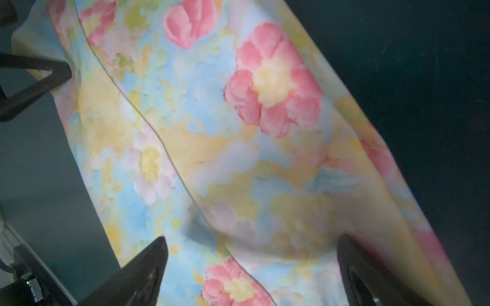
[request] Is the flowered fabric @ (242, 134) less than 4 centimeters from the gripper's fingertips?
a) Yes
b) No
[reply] b
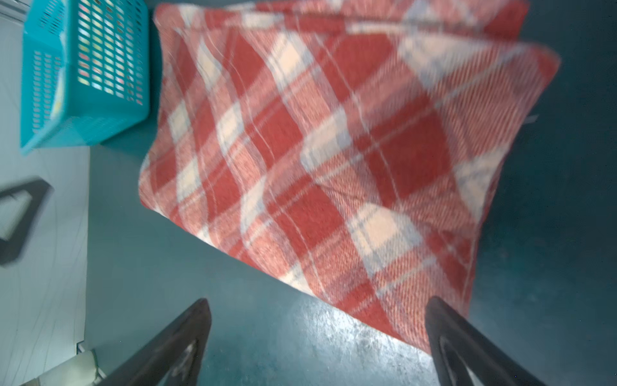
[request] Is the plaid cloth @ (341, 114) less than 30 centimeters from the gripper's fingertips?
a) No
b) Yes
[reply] b
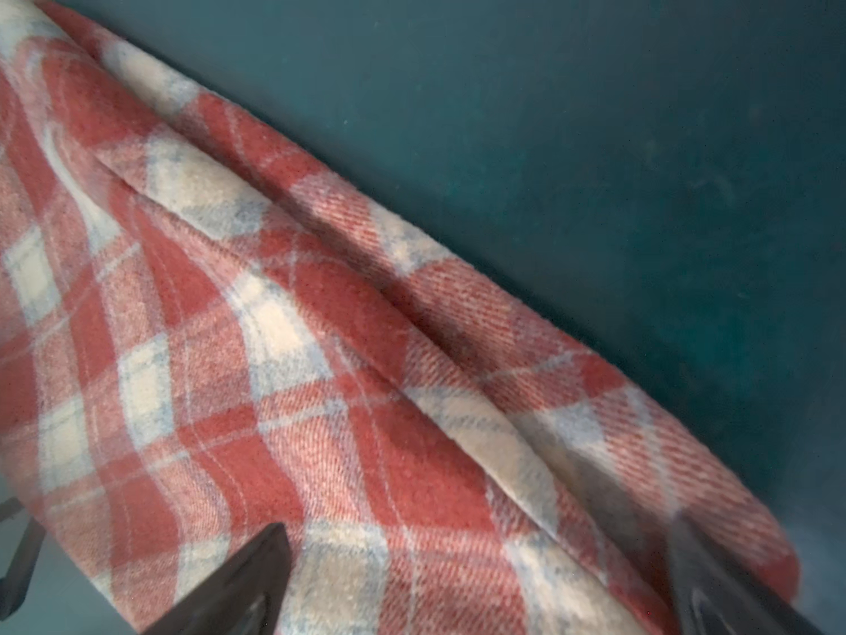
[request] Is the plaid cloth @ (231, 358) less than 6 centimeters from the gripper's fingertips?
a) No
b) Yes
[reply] a
